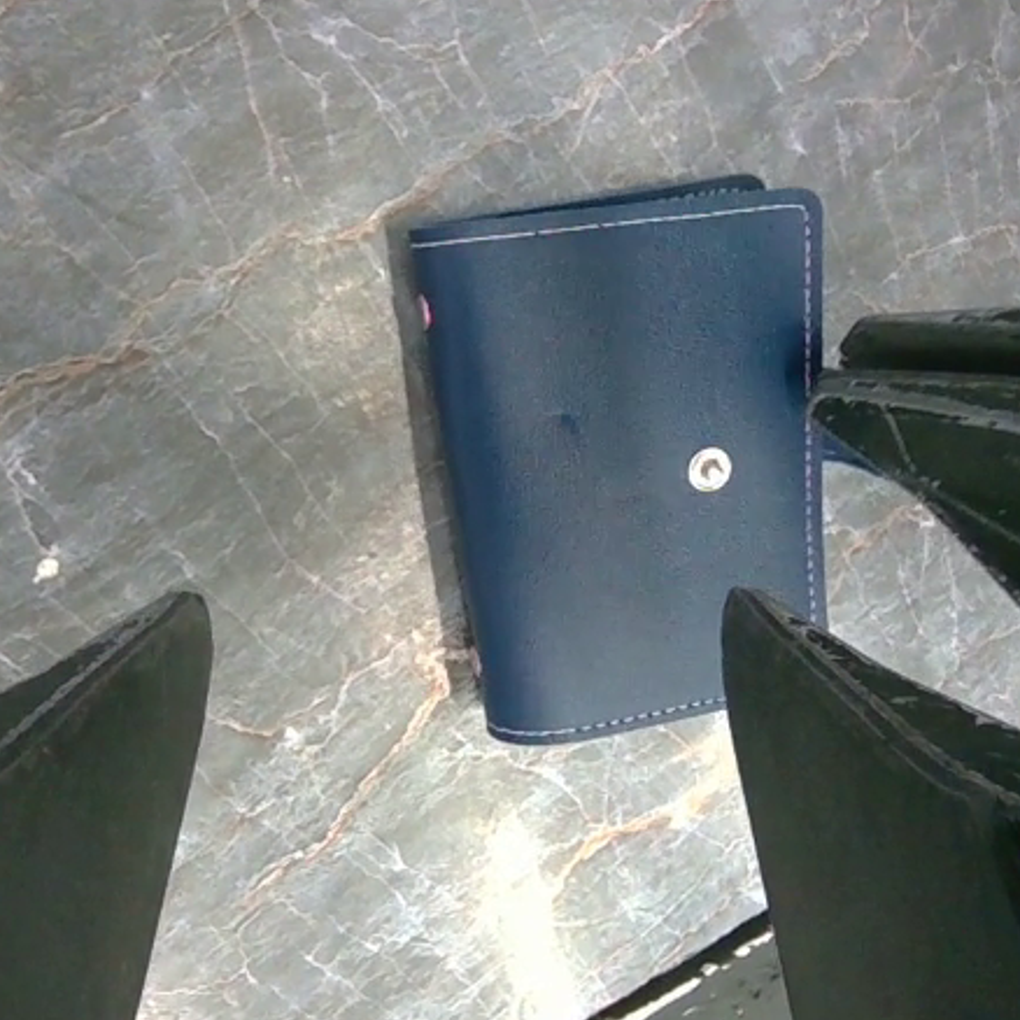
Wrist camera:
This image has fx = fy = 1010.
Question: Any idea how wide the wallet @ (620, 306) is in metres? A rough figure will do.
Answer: 0.07

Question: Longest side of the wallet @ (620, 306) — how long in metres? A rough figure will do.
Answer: 0.11

